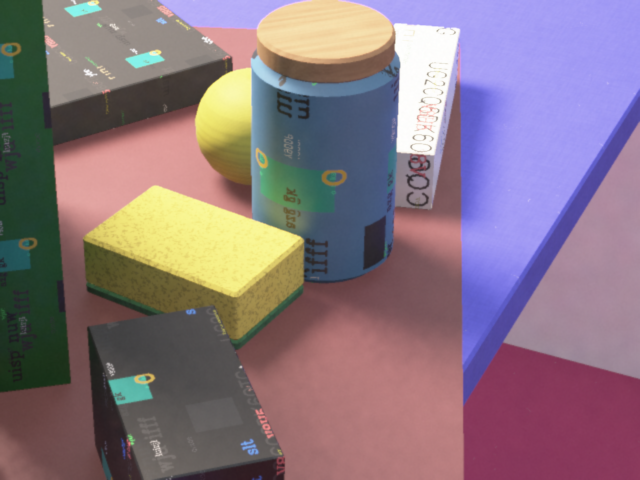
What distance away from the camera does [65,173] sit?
1.144 metres

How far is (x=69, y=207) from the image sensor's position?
1.110 meters

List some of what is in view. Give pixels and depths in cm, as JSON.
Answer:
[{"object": "sponge", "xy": [194, 262], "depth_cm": 99.4}, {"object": "jar", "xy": [327, 133], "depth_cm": 98.5}]

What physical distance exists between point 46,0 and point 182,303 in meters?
0.374

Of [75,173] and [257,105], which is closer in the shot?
[257,105]

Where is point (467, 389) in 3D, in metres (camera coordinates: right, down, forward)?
(0.081, 0.082, 0.997)

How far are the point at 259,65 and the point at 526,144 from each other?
0.254 metres

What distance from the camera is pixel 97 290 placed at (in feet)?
3.372

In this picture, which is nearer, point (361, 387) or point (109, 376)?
point (109, 376)

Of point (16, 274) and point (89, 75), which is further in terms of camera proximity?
point (89, 75)

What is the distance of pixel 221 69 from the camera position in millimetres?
1219

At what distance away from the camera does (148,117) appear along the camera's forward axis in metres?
1.203

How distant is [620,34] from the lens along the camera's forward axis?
1320 millimetres

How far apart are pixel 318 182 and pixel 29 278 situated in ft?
0.572

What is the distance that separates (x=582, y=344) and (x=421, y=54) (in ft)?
3.006

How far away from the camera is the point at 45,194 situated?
89.7 centimetres

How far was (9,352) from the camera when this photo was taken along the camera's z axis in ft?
3.092

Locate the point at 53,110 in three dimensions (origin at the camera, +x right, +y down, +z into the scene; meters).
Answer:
(-0.169, -0.082, 1.158)
